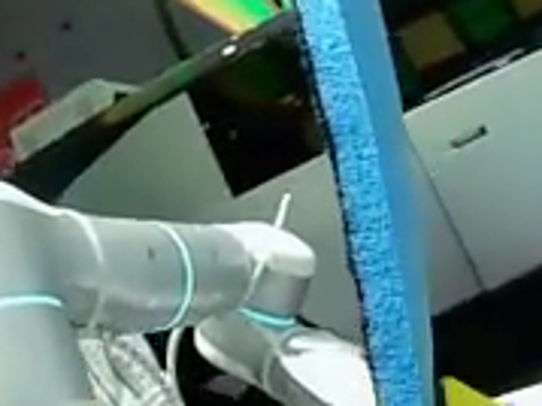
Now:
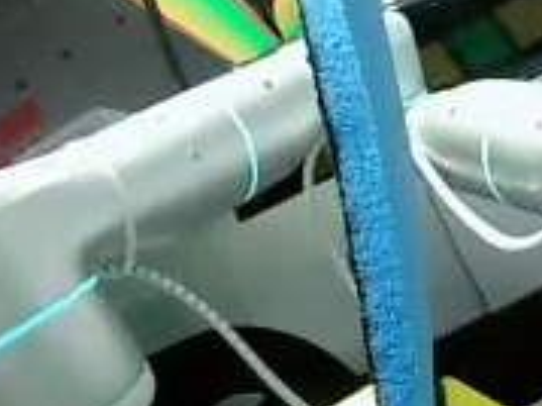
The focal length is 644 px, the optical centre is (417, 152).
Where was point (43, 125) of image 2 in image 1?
[44, 96]
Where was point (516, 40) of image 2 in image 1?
[517, 11]
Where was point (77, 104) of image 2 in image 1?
[76, 76]
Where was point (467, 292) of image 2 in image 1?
[464, 273]
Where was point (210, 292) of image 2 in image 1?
hidden
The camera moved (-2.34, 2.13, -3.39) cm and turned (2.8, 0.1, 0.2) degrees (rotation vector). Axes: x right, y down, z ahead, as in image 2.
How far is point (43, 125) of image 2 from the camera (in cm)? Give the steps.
Match in image 1: (44, 96)
Lens distortion: too large to triangulate
Depth ≈ 610.5 cm
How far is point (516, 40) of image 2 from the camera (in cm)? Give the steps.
Match in image 1: (517, 11)
Lens distortion: small
With the camera's turn undone = (517, 11) rotated by (-2.8, -0.1, -0.2) degrees = (514, 43)
Parallax in y = 43 − 40 = 3 px, too small to triangulate
Depth ≈ 280.5 cm
